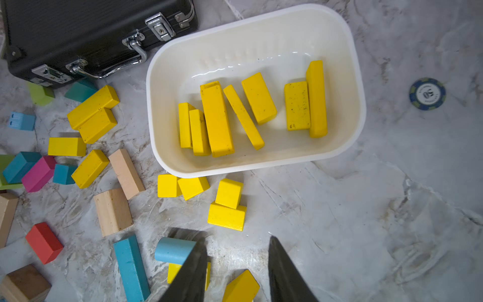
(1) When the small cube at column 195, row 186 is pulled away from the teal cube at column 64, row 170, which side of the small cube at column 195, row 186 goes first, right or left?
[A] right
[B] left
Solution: [A] right
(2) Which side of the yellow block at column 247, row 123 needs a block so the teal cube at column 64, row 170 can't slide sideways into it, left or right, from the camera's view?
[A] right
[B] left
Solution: [B] left
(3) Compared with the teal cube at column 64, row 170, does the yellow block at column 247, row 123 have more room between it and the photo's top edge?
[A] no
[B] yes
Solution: [A] no
